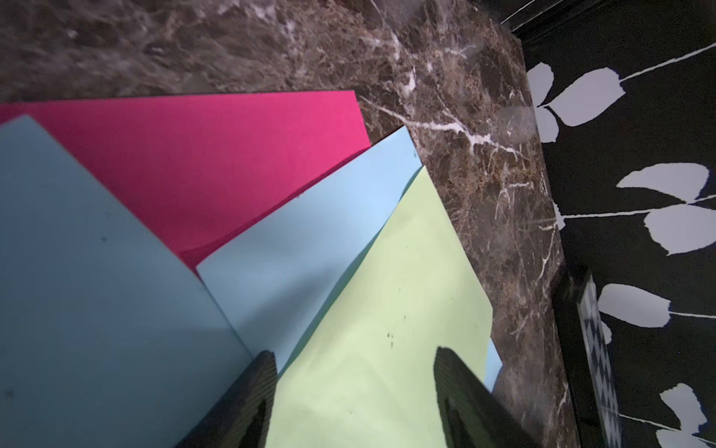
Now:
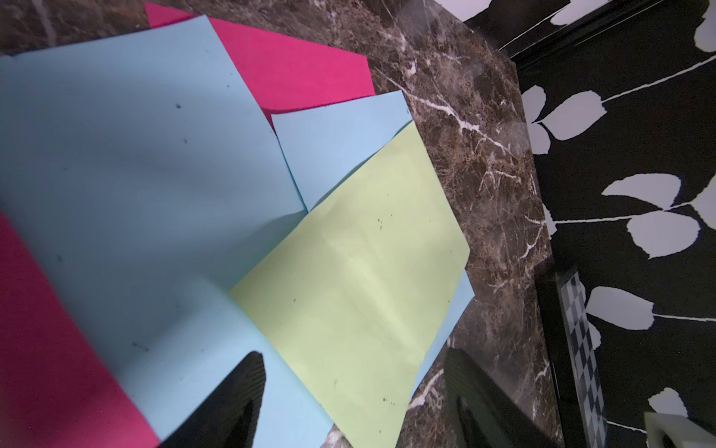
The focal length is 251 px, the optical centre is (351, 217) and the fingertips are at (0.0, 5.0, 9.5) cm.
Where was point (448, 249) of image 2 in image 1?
[473, 323]
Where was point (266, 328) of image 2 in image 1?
out of view
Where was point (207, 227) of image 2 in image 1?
out of view
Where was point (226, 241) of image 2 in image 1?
out of view
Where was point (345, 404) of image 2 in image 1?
out of view
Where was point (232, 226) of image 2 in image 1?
out of view
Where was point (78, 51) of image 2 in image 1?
out of view
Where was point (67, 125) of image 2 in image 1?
out of view
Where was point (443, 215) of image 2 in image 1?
[465, 283]
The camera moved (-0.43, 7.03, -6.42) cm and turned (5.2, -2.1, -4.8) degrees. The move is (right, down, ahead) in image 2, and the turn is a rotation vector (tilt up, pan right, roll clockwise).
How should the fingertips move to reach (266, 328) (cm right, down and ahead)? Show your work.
Match in image 1: out of view, so can't triangulate
Depth by eye ≈ 13.2 cm
Right of the camera ≈ -4.5 cm
Down from the camera ≈ 5.5 cm
Offset = (right, down, depth) - fingertips = (-4.5, 5.5, 13.2) - (0.0, 5.0, 9.5) = (-4.5, 0.5, 3.7) cm
Would the fingertips close on that exact spot? no
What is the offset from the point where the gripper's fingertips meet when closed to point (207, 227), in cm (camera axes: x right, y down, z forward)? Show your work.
Match in image 1: out of view, so can't triangulate
Depth by eye ≈ 12.2 cm
Right of the camera = (x - centre x) × depth / focal length = (207 - 351) × 12.2 / 251 = -7.0 cm
Down from the camera = (y - centre y) × depth / focal length = (227 - 217) × 12.2 / 251 = 0.5 cm
Offset = (right, down, depth) - fingertips = (-7.0, 0.5, 12.2) - (0.0, 5.0, 9.5) = (-7.0, -4.5, 2.7) cm
Would the fingertips close on that exact spot? no
